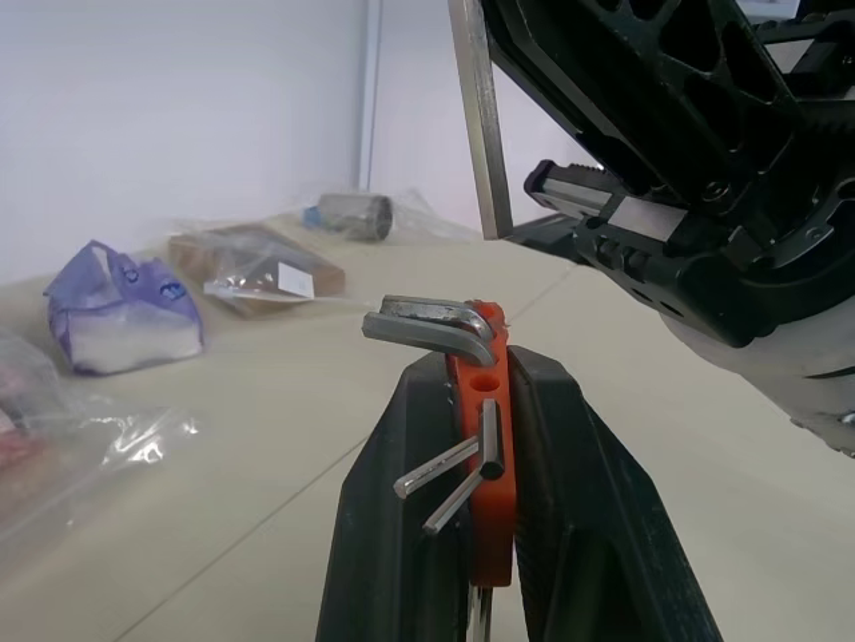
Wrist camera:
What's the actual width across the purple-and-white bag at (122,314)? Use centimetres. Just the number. 10.5
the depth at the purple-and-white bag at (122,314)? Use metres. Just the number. 0.387
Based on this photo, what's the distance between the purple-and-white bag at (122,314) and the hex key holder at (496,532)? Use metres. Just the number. 0.399
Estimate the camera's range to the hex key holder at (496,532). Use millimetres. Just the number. 66
